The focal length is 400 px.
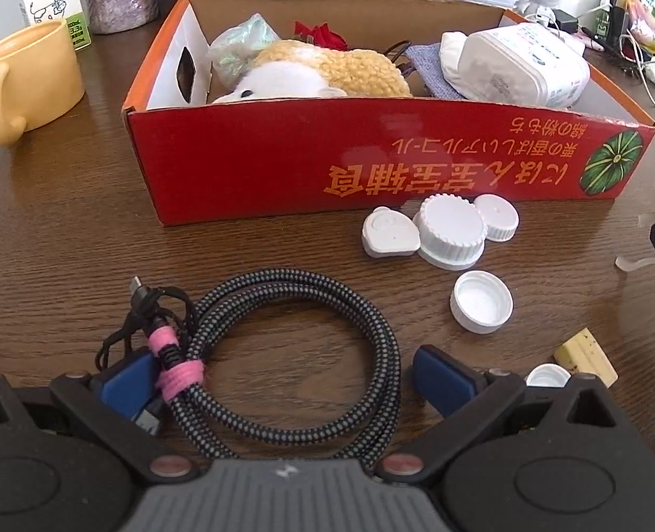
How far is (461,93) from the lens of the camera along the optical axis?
237 millimetres

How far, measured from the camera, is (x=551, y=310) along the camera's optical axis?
0.180m

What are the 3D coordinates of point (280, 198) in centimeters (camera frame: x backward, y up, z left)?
(-19.2, 3.3, 2.3)

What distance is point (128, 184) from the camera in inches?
8.51

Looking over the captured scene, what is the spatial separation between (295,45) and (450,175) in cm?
11.9

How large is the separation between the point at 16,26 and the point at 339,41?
590mm

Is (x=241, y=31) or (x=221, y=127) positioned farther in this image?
(x=241, y=31)

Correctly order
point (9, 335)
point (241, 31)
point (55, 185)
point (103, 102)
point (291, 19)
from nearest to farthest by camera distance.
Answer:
point (9, 335), point (55, 185), point (241, 31), point (103, 102), point (291, 19)

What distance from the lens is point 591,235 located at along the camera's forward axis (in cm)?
21.8

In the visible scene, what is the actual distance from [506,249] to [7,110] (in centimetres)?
37.3

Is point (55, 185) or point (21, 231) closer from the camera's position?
point (21, 231)

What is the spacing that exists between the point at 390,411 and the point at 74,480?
10.7 centimetres

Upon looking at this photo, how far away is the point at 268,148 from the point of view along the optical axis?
0.165m

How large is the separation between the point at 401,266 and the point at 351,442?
0.088 meters

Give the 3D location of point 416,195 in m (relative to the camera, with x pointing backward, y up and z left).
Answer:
(-0.207, 0.037, -0.048)

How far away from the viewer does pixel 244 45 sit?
0.242 meters

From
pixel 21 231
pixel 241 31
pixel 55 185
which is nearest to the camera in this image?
pixel 21 231

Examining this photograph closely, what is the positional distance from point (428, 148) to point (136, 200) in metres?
0.162

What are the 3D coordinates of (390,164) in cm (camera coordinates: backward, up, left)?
(-18.5, 4.8, -3.1)

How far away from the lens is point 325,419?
0.142m

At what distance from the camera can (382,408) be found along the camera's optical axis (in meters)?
0.133

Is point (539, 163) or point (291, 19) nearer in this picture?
point (539, 163)

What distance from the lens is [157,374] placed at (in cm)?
12.8
